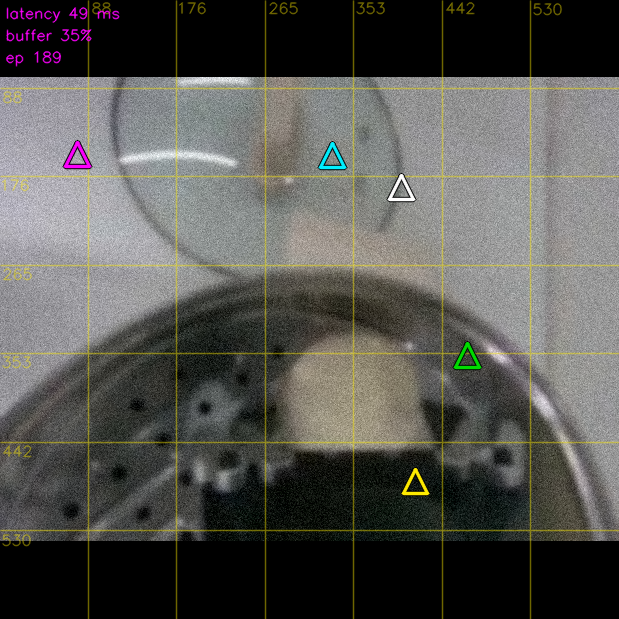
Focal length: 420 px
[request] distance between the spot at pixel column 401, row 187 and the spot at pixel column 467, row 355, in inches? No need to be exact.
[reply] 11
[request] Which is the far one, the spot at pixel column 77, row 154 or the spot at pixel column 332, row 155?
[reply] spot at pixel column 332, row 155
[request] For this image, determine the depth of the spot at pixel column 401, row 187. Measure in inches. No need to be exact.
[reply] 18
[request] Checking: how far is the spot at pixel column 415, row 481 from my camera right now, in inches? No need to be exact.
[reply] 6
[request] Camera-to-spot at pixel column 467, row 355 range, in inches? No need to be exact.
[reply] 9
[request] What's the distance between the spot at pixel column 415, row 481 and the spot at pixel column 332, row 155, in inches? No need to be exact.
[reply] 15
